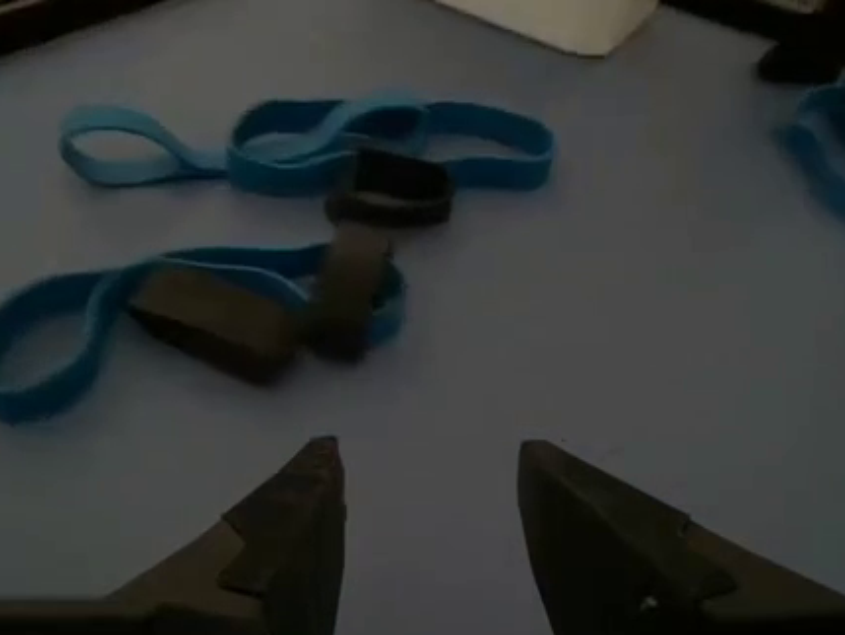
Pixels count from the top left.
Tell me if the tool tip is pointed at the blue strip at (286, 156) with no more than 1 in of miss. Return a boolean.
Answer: False
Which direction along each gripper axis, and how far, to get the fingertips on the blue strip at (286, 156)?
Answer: 2.0 in left, then 1.7 in up, then 7.5 in forward
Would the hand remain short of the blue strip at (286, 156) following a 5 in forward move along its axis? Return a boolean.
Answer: True
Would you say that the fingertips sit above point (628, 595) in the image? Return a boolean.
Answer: True
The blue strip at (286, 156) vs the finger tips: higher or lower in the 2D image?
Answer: Higher
